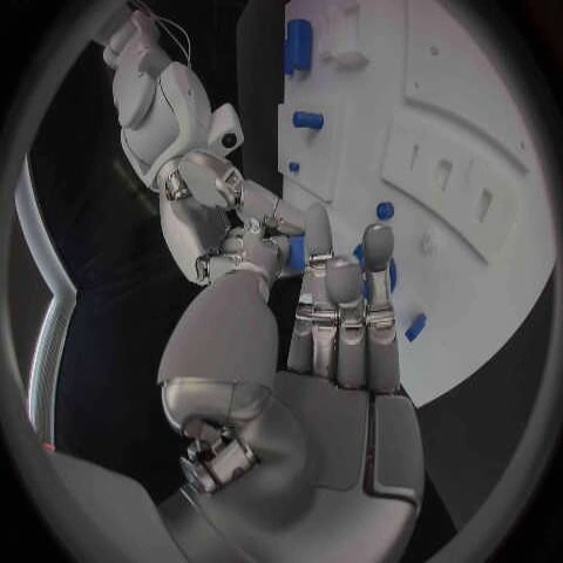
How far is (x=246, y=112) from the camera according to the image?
0.355 m

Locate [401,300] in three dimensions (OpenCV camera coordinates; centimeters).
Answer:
(12.8, 1.7, 14.8)

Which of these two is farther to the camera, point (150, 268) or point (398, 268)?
point (150, 268)

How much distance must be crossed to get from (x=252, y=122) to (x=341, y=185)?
0.340 meters

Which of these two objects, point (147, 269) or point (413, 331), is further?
point (147, 269)

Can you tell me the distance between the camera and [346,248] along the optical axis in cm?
20.7

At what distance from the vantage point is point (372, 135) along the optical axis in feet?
0.389

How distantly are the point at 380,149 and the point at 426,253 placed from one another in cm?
9.0

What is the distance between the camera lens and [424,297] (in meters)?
0.122

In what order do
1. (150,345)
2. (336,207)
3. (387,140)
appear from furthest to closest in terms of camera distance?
1. (150,345)
2. (336,207)
3. (387,140)

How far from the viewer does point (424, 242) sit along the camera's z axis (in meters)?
0.108

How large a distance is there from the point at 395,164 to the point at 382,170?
1.5 cm

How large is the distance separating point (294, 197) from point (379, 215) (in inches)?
7.30

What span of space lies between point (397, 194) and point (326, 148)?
3.77 inches

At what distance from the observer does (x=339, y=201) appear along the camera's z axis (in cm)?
19.1

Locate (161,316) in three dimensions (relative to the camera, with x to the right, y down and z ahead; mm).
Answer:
(-693, 155, 714)

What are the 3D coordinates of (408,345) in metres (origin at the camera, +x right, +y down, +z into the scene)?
(0.144, 0.060, 0.147)

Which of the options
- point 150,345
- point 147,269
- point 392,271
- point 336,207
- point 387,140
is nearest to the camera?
point 387,140

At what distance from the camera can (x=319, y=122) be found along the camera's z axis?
0.149 meters

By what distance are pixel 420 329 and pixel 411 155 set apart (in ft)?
0.420

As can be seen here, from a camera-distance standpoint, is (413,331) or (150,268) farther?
(150,268)

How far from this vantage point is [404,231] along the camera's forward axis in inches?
4.98

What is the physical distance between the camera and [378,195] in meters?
0.140
